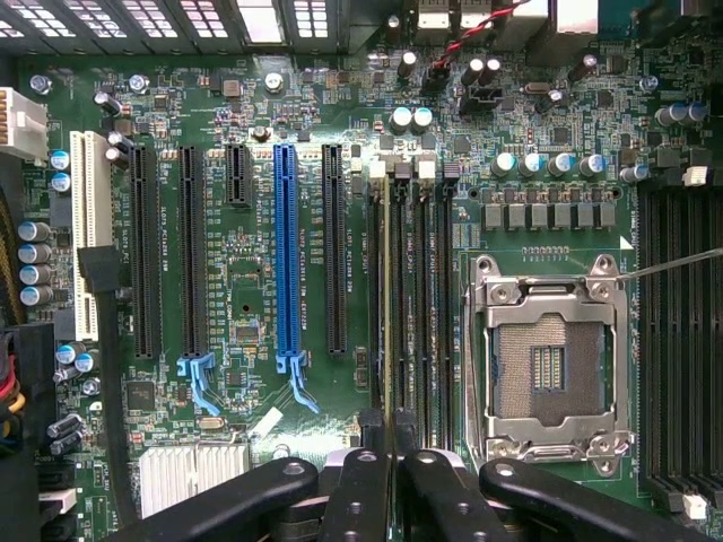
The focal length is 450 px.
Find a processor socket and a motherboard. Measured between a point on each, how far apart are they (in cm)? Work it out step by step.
Processor socket: pixel (548, 335), depth: about 19.9 cm
Motherboard: pixel (350, 234), depth: about 19.8 cm
Gap in the image plane: about 10.0 cm
Depth gap = 19.9 - 19.8 = 0.1 cm
Distance = sqrt(gap in the image plane^2 + depth gap^2) = sqrt(10.0^2 + 0.1^2) = 10.0 cm
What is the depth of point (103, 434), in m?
0.195
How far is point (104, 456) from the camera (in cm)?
19.6
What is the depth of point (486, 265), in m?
0.200
